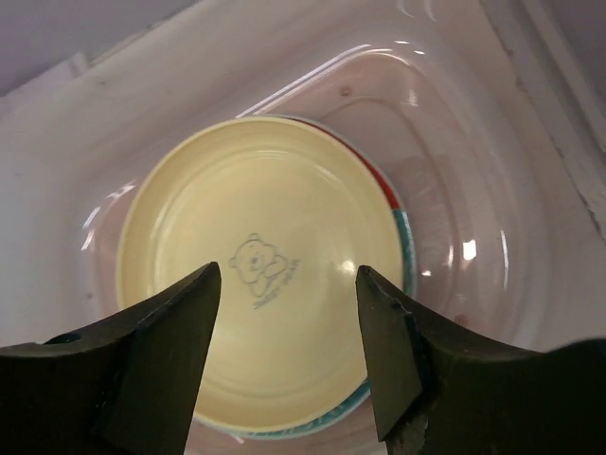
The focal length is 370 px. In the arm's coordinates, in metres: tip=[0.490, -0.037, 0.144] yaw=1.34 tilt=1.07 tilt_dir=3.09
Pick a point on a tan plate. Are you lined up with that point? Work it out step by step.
Tan plate: pixel (260, 270)
Going straight down, the gripper lands at: (338, 281)
Offset right in the image ≈ -0.054 m
Offset up in the image ≈ 0.007 m
Image right, in the arm's axes = (cos(yaw), sin(yaw)) = (cos(1.34), sin(1.34)) = (0.229, 0.973)
Image up, in the arm's axes = (-sin(yaw), cos(yaw)) = (-0.973, 0.229)
Move = offset right × image right + offset up × image up = -0.054 × (0.229, 0.973) + 0.007 × (-0.973, 0.229) = (-0.019, -0.051) m
Target = tip + move = (0.490, -0.037) + (-0.019, -0.051) = (0.471, -0.088) m
Distance to move = √((-0.019)² + (-0.051)²) = 0.054 m
Lined up (within 0.02 m)? 0.054 ≥ 0.02, so no
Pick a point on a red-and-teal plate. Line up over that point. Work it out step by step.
Red-and-teal plate: pixel (398, 218)
Going straight down, the gripper lands at: (338, 281)
Offset right in the image ≈ 0.039 m
Offset up in the image ≈ 0.035 m
Image right, in the arm's axes = (cos(yaw), sin(yaw)) = (cos(1.34), sin(1.34)) = (0.229, 0.973)
Image up, in the arm's axes = (-sin(yaw), cos(yaw)) = (-0.973, 0.229)
Move = offset right × image right + offset up × image up = 0.039 × (0.229, 0.973) + 0.035 × (-0.973, 0.229) = (-0.025, 0.046) m
Target = tip + move = (0.490, -0.037) + (-0.025, 0.046) = (0.465, 0.009) m
Distance to move = √((-0.025)² + 0.046²) = 0.052 m
Lined up before moving (within 0.02 m)? 0.052 ≥ 0.02, so no
